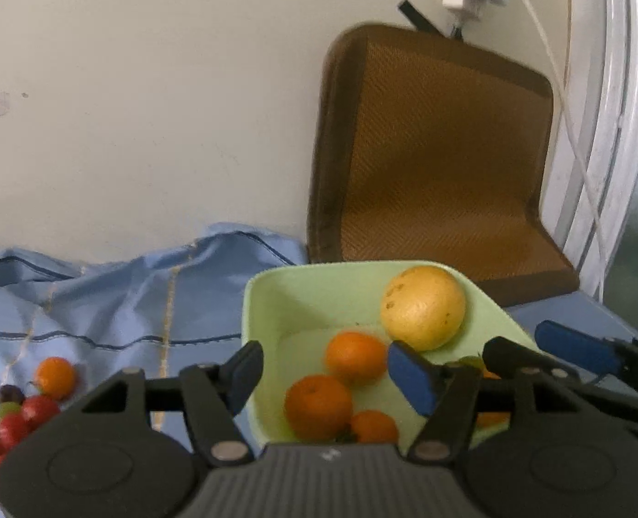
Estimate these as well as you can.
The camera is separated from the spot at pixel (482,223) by 418 millimetres.
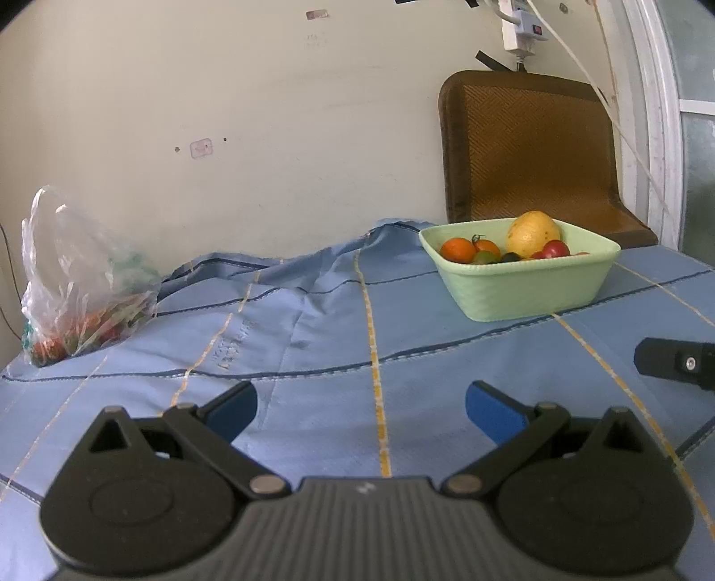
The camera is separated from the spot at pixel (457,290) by 252 millimetres.
